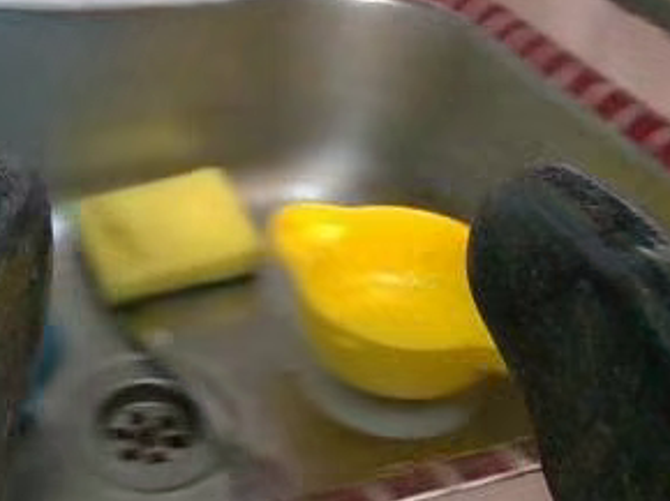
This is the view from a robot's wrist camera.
Query: What's the real length of the yellow sponge, longest dimension? Answer in a sentence.
Result: It comes to about 9.5 cm.
Query: Let me check the distance from the yellow cup to the yellow sponge. Tell me briefly.
Result: ~12.8 cm
